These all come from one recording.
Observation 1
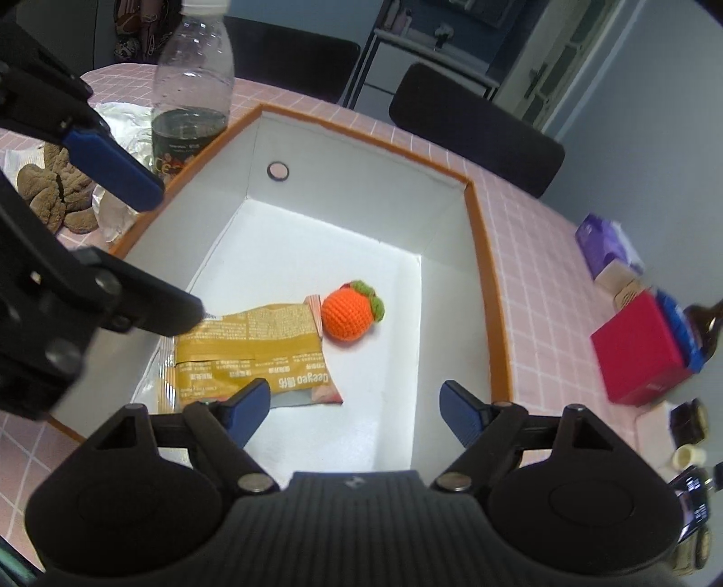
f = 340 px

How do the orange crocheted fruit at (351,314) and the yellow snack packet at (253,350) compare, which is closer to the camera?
the yellow snack packet
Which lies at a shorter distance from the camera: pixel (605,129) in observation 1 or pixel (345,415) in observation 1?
pixel (345,415) in observation 1
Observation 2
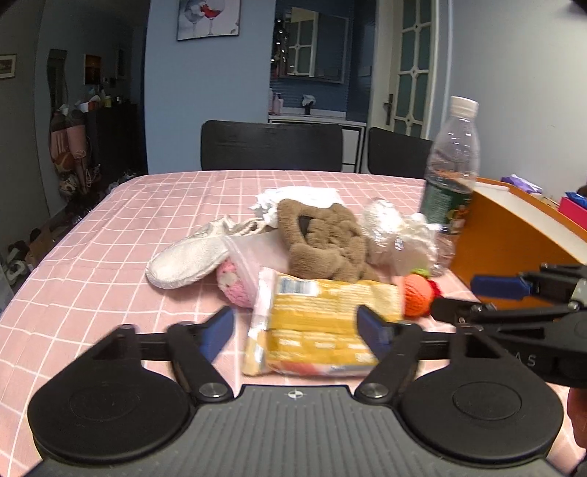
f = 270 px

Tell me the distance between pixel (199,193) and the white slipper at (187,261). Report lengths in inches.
11.6 in
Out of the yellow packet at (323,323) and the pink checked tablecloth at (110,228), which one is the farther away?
the pink checked tablecloth
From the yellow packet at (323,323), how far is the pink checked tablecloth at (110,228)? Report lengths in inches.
15.6 in
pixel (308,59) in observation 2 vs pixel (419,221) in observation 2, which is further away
pixel (308,59) in observation 2
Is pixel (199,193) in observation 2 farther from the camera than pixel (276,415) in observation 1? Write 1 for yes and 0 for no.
1
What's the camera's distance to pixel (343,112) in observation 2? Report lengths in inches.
96.1 in
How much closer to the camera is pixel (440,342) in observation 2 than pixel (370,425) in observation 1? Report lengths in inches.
6.4 in
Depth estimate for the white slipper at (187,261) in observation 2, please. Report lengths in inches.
11.4 in
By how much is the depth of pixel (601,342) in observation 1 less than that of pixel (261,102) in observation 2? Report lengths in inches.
54.0 in
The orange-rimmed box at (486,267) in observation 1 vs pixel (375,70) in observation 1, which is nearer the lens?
the orange-rimmed box at (486,267) in observation 1
